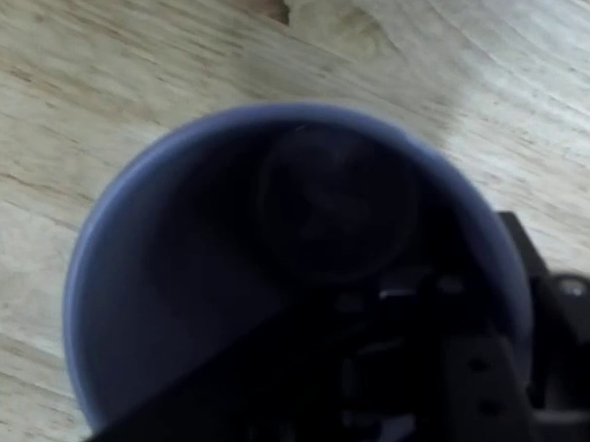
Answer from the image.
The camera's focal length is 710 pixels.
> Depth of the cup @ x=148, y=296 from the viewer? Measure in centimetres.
17.5
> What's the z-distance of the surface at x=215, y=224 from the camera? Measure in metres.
0.223
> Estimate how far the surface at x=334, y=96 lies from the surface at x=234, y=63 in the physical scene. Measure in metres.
0.037
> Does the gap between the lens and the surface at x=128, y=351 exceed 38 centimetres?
nope
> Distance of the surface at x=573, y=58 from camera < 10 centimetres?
nope
